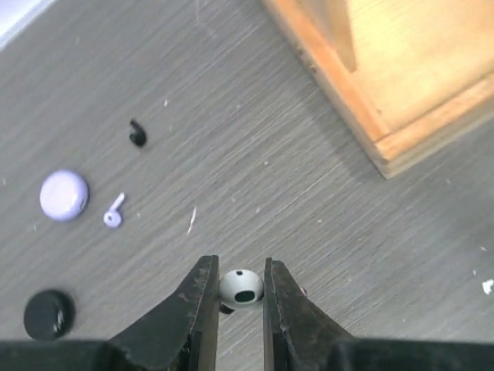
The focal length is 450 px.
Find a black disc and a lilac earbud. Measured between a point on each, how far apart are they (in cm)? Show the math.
Black disc: pixel (48, 312), depth ~ 40.4 cm
Lilac earbud: pixel (115, 213), depth ~ 41.5 cm
Gap in the image plane ~ 10.7 cm
Depth gap = 41.5 - 40.4 = 1.1 cm
Total distance = sqrt(gap in the image plane**2 + depth gap**2) = sqrt(10.7**2 + 1.1**2) = 10.8 cm
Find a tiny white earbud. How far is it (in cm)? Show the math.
Location: (241, 288)
Opposite edges: (239, 270), (243, 309)
Span in the image = sqrt((243 - 239)**2 + (309 - 270)**2) = 39 px
Actual span ~ 1.3 cm
Distance from the camera = focal length * actual span / span in the image = 450 * 1.3 / 39 = 15.0 cm
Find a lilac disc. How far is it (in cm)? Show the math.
Location: (64, 195)
Opposite edges: (63, 170), (63, 220)
Span in the image = 220 - 170 = 50 px
Actual span ~ 4.9 cm
Distance from the camera = focal length * actual span / span in the image = 450 * 4.9 / 50 = 44.1 cm
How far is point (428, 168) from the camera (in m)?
0.346
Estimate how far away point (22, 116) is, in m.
0.489
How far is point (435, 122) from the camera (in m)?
0.301
